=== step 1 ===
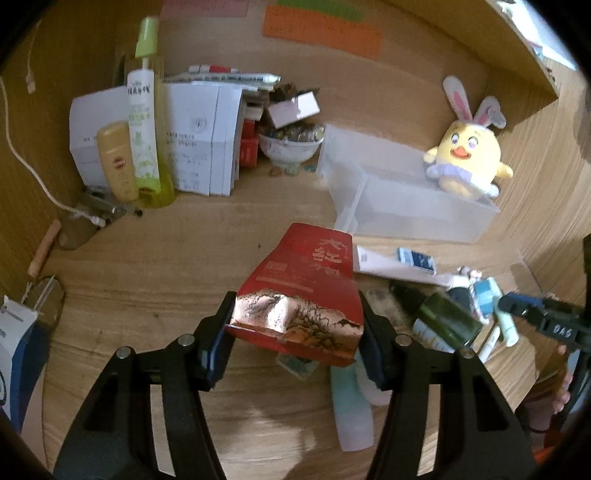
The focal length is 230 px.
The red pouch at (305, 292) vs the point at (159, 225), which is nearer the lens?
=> red pouch at (305, 292)
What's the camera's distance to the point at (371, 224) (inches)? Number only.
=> 9.3
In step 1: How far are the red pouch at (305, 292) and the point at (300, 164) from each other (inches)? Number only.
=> 11.8
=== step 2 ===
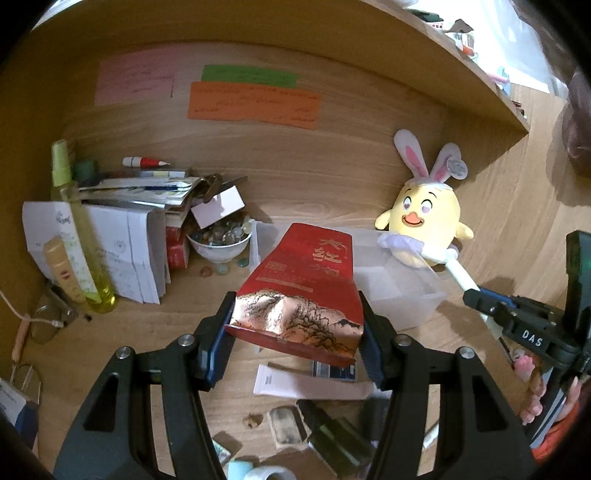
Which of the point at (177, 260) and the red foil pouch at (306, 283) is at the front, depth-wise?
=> red foil pouch at (306, 283)
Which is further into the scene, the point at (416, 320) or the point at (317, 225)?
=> point at (317, 225)
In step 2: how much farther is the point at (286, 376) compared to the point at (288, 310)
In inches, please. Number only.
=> 4.4
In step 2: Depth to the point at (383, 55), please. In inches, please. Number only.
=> 8.6
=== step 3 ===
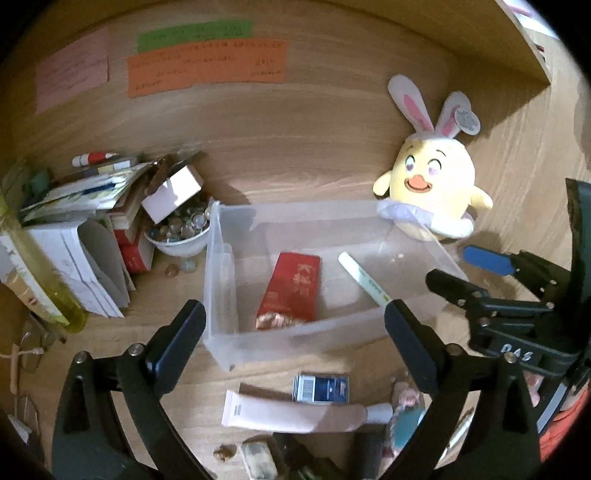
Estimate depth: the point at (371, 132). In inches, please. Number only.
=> 13.2
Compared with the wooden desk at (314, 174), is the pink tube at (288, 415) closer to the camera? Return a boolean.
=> true
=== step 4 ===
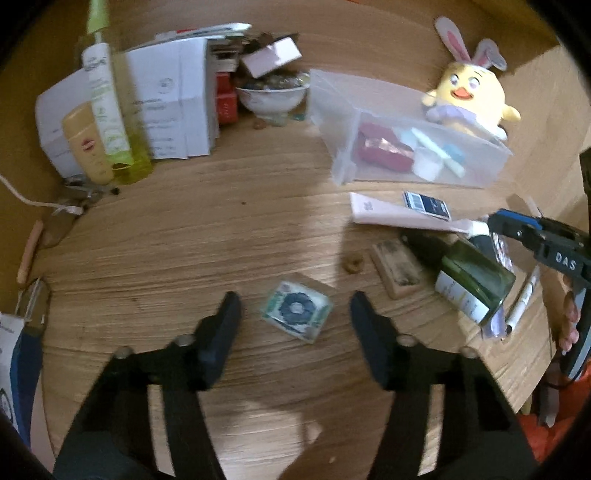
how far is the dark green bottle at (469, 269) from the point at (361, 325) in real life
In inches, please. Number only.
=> 3.1
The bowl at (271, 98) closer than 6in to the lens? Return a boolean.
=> false
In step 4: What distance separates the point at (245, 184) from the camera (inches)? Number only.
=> 7.8
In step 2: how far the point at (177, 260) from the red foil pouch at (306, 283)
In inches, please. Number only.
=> 10.0
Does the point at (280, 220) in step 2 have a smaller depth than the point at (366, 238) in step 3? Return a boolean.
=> false
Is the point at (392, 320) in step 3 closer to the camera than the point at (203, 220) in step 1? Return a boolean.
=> true
